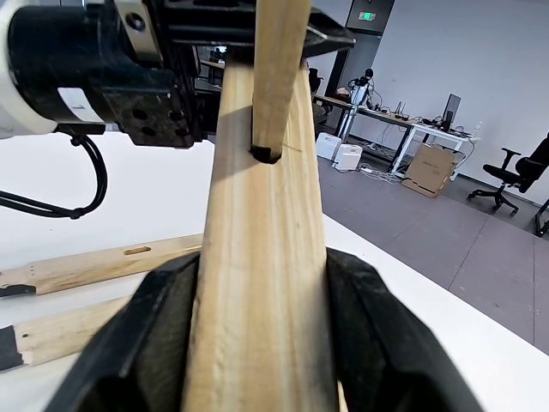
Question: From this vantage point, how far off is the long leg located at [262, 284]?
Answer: roughly 3.1in

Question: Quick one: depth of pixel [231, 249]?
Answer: roughly 3.3in

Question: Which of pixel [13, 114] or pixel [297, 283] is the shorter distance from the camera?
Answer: pixel [297, 283]

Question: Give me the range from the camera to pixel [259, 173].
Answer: roughly 3.8in

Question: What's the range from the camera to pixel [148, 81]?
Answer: roughly 4.7in

